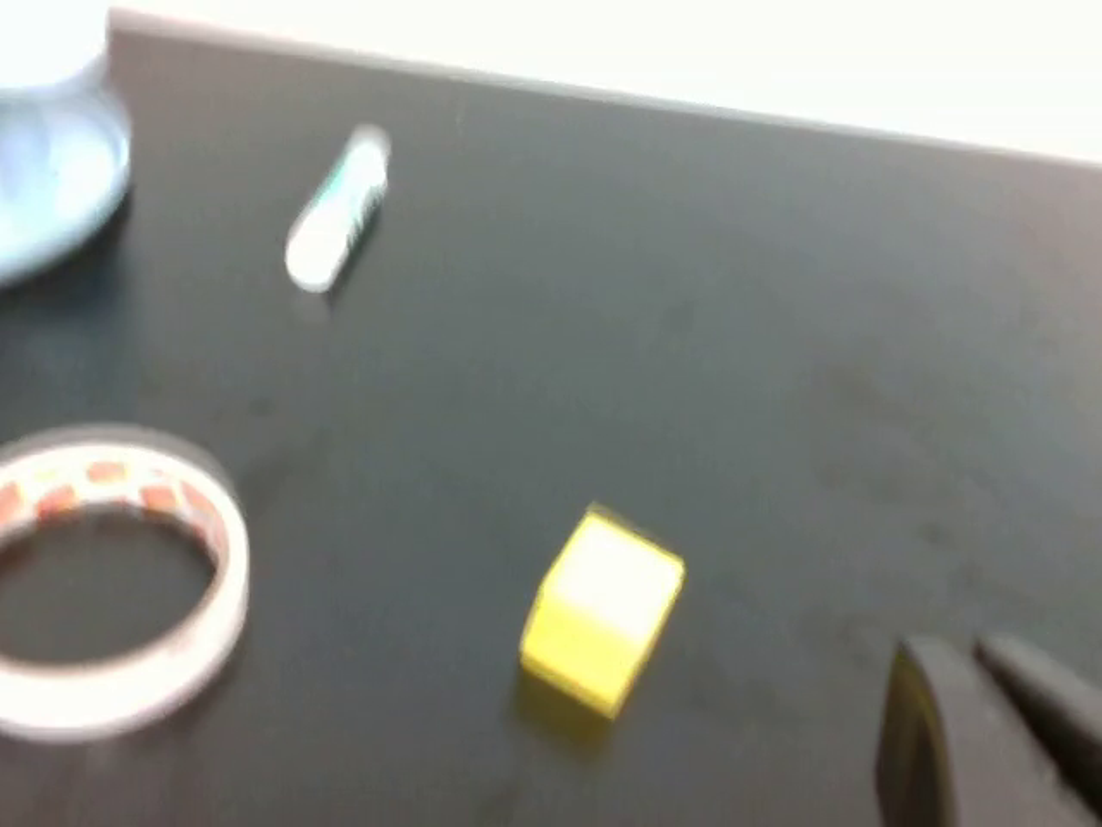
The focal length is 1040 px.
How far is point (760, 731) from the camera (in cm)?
35.8
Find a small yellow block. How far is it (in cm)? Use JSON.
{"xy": [610, 590], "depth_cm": 34.2}
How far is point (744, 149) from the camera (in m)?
0.652
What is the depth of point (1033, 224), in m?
0.658
